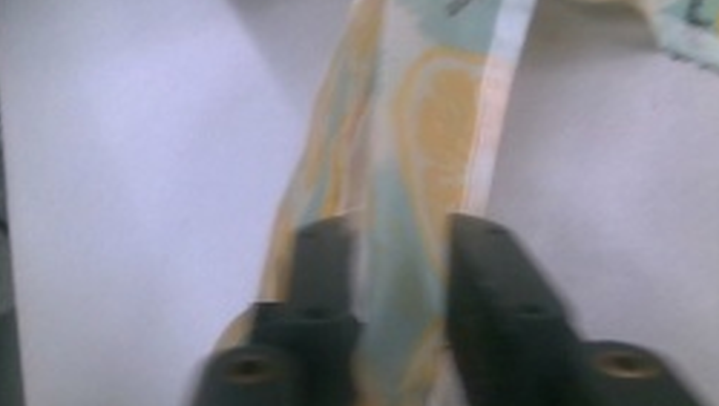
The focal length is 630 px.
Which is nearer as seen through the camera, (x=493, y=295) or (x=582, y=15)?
(x=493, y=295)

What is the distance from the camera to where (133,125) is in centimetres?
20.2

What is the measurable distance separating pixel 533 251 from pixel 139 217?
0.362 ft

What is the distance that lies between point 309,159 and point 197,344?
0.058 m

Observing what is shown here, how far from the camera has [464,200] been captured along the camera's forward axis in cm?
11.7

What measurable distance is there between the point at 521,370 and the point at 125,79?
0.184m

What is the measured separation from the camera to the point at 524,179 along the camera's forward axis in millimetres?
158

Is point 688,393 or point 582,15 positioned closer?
point 688,393

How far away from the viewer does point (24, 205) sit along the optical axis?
0.196 meters

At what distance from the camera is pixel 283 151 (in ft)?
0.593

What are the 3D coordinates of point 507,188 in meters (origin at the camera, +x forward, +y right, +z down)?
(0.158, 0.037, -0.003)

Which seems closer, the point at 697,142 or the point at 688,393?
the point at 688,393

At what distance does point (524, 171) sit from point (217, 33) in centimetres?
11.8

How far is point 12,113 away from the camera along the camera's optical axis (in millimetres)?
222

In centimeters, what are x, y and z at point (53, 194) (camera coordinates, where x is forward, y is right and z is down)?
(19.5, -9.7, -0.3)

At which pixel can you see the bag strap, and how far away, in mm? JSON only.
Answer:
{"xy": [424, 128], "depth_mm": 127}

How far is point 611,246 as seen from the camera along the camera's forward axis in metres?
0.144

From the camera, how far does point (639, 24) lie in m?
0.177
